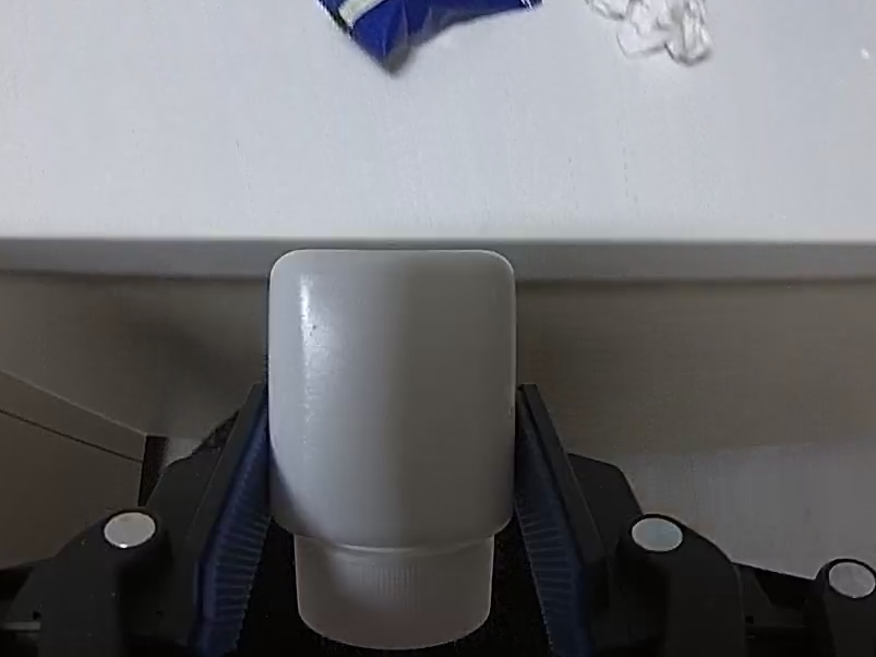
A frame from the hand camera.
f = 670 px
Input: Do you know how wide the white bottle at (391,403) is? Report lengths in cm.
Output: 3.8
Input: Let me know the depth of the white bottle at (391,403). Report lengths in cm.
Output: 10.0
